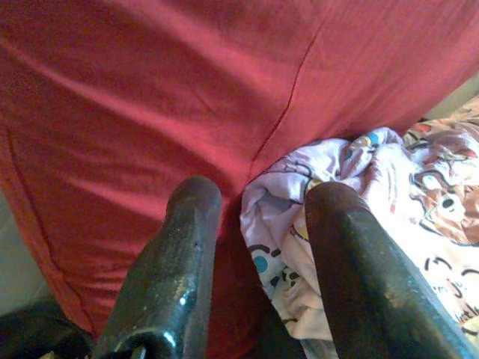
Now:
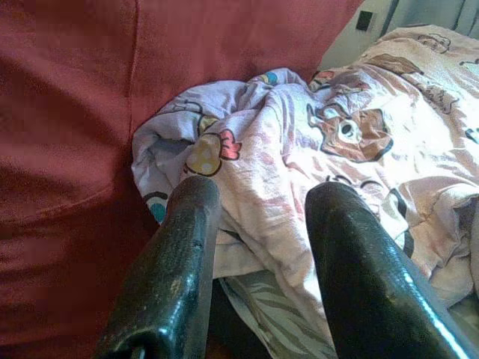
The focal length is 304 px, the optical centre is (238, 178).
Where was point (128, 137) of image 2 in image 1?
[241, 189]
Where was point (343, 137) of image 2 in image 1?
[444, 212]
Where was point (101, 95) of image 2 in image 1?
[237, 163]
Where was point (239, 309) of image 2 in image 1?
out of view
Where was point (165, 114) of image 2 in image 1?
[276, 173]
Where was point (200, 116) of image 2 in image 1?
[309, 179]
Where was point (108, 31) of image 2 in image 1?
[261, 120]
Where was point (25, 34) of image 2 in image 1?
[206, 129]
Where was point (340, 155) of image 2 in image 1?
[439, 233]
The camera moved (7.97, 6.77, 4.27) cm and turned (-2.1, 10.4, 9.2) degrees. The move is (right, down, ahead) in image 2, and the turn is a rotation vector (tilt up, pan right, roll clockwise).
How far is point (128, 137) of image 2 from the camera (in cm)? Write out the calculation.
Match in image 1: (241, 189)
Lens distortion: small
With the camera's turn undone = (241, 189) rotated by (2.1, -10.4, -9.2) degrees = (186, 182)
Shift in x = 186 − 128 = 58 px
Pixels from centre = 186 − 238 = -52 px
Depth = (focal length × move right − pixels from centre × move ahead) / shift = (304 × 7.97 − (-52) × 4.27) / 58 = (2422.88 − (-222.04)) / 58 = 2644.92 / 58 = 45.6 cm
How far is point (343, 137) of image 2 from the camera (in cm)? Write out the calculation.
Match in image 1: (444, 212)
Lens distortion: small
With the camera's turn undone = (444, 212) rotated by (2.1, -10.4, -9.2) degrees = (373, 172)
Shift in y = 172 − 137 = 35 px
Pixels from centre = 172 − 178 = -6 px
Depth = (focal length × move down − pixels from centre × move ahead) / shift = (304 × 6.77 − (-6) × 4.27) / 35 = (2058.08 − (-25.62)) / 35 = 2083.7 / 35 = 59.5 cm
